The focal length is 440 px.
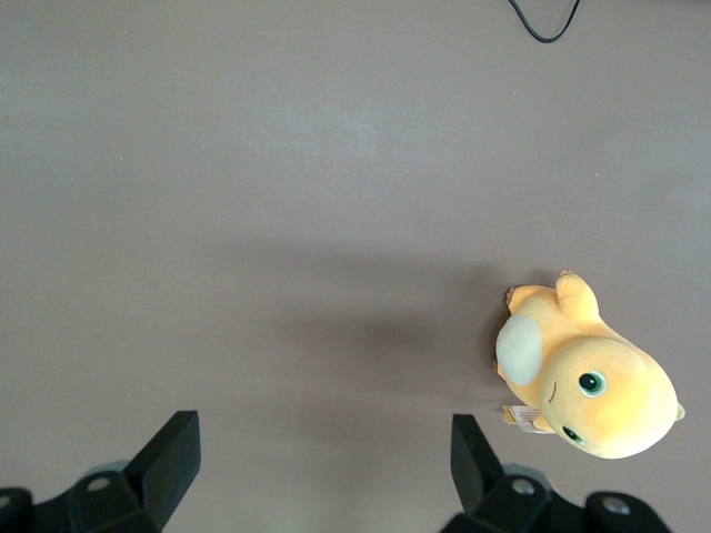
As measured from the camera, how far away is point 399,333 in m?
0.600

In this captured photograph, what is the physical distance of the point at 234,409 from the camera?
2.026 feet

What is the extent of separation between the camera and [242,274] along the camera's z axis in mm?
579

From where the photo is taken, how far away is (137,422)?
2.035ft

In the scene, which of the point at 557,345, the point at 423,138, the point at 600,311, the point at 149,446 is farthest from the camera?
the point at 600,311

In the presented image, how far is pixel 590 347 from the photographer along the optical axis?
1.370 feet

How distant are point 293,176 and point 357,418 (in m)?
0.346

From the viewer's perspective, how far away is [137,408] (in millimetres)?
615

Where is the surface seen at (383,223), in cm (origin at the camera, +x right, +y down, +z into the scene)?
(2.7, -5.1, 56.6)

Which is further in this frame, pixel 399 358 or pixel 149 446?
pixel 399 358

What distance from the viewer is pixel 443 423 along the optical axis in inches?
26.15

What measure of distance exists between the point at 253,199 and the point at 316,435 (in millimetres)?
342

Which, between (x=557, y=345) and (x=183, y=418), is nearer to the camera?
(x=183, y=418)

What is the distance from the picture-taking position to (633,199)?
22.18 inches

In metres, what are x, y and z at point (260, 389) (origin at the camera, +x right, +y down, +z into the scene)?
(-0.141, 0.175, 0.613)

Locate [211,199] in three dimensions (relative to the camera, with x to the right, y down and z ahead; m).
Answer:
(-0.190, -0.081, 0.557)

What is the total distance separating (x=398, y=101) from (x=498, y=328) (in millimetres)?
324

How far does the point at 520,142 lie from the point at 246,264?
38.1 cm

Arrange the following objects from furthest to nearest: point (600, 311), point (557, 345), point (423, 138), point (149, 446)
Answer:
point (600, 311) > point (423, 138) > point (557, 345) > point (149, 446)

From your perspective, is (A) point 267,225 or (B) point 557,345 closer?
(B) point 557,345

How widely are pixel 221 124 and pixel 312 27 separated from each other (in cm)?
15.9

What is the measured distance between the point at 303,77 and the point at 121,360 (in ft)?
1.457

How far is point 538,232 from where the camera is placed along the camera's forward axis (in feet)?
1.867
